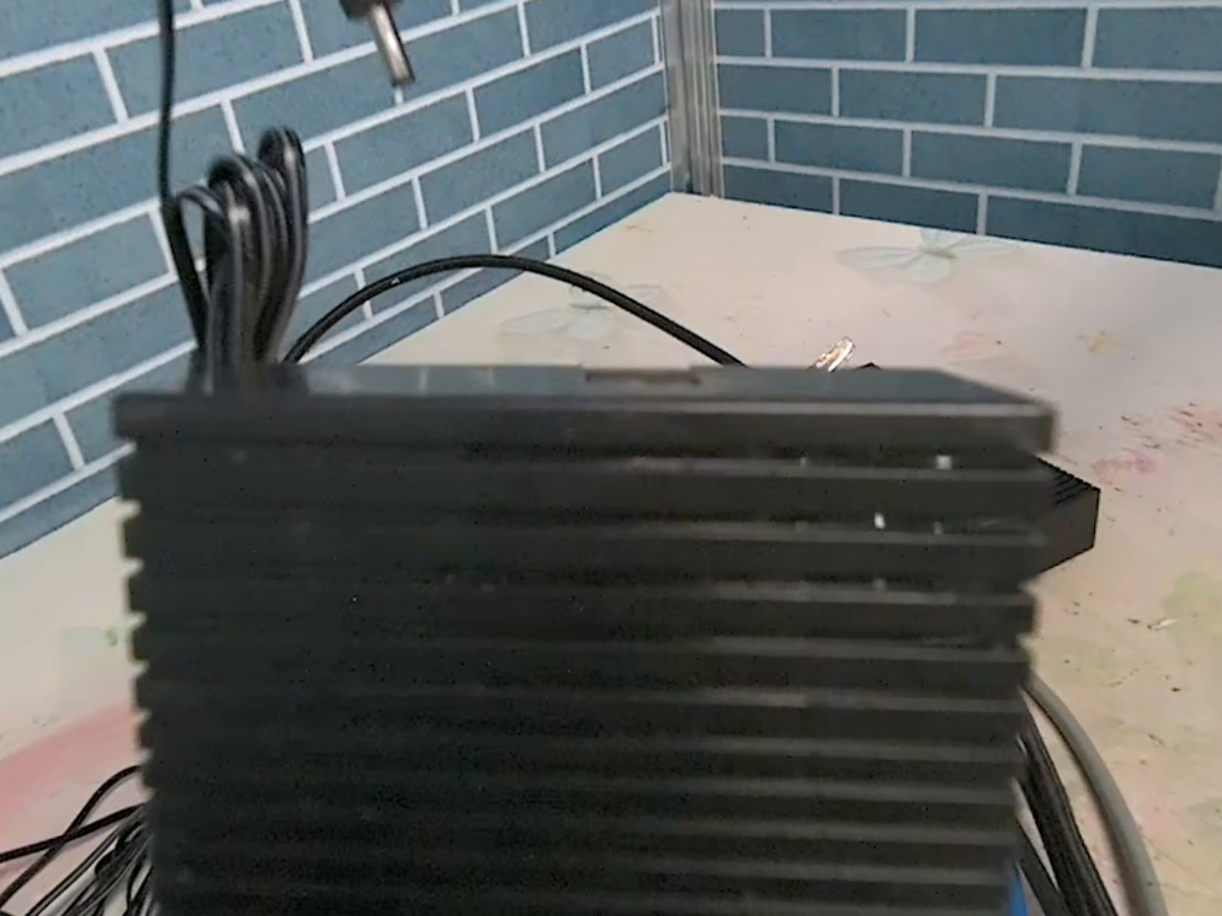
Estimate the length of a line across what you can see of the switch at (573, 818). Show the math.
Physical size ≈ 6.1 cm
Opposite edges: (149, 818), (1014, 818)
Size in the image = 1014 - 149 = 865 px
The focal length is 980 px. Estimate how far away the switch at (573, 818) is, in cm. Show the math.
Depth = focal length × physical size / size in the image = 980 × 6.1 / 865 = 6.9 cm
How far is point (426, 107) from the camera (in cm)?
69.0
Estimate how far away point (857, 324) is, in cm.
60.7
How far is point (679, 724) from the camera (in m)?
0.068
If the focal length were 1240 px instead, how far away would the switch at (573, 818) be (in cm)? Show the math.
Depth = focal length × physical size / size in the image = 1240 × 6.1 / 865 = 8.7 cm
